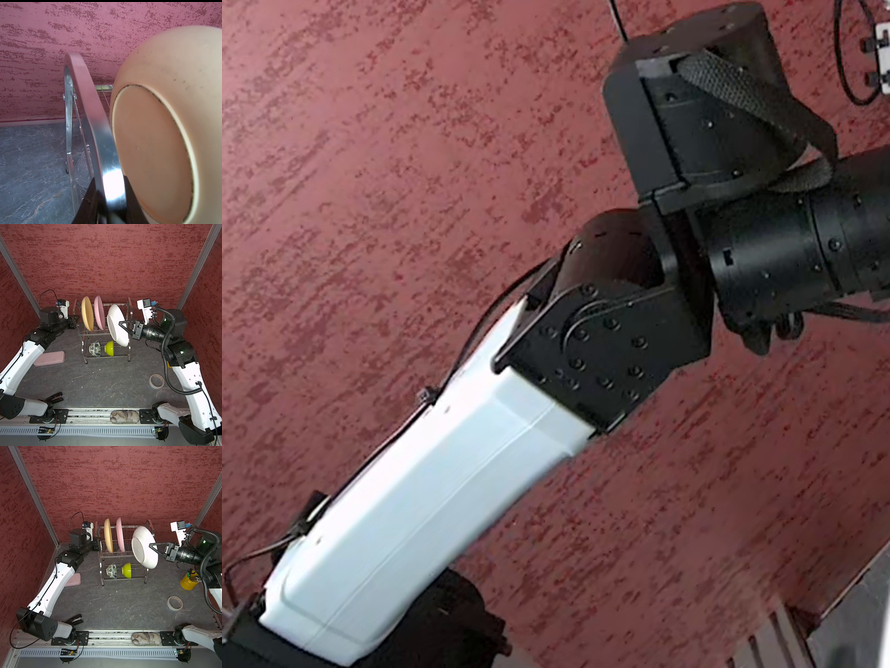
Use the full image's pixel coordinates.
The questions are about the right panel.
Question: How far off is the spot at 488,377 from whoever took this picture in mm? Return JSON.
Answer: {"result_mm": 412}

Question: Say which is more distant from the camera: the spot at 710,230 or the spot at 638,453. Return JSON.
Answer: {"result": "spot at 638,453"}

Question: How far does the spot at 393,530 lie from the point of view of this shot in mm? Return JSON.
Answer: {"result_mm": 459}

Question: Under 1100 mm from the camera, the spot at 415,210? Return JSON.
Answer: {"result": true}

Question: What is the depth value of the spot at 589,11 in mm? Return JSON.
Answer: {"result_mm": 734}

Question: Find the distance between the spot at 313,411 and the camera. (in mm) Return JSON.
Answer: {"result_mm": 840}

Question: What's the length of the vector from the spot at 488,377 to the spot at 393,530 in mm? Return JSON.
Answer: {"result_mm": 89}

